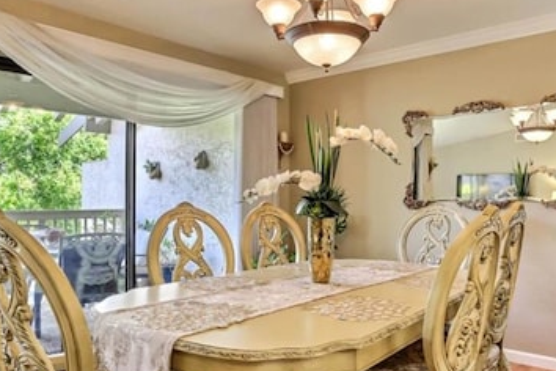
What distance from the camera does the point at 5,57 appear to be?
3115mm

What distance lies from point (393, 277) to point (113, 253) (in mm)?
2280

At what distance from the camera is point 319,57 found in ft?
7.30

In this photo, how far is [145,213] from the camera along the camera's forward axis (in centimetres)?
402

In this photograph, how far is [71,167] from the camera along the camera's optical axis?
3.52 meters

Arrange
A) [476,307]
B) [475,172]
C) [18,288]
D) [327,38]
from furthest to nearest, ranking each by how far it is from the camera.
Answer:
[475,172]
[327,38]
[476,307]
[18,288]

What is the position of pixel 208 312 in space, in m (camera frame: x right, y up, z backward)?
(-0.23, -0.43, -1.66)

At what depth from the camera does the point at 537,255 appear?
3.35m

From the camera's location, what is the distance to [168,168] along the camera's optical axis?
4.25 m

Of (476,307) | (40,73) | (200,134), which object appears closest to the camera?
(476,307)

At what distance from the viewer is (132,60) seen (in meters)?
3.51

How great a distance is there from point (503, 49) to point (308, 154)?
1843mm

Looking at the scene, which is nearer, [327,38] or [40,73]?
[327,38]

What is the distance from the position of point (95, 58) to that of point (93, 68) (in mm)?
72

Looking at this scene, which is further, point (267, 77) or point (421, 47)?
point (267, 77)

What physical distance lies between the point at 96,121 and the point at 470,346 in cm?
304

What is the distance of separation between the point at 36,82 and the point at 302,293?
8.01ft

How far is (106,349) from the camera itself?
1.56 m

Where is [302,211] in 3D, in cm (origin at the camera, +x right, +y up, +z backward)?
(11, -11, -209)

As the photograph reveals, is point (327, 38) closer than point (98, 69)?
Yes

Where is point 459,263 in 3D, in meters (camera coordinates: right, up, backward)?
(0.52, -0.22, -1.38)

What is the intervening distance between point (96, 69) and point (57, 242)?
1.21 meters

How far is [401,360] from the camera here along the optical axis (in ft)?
6.23
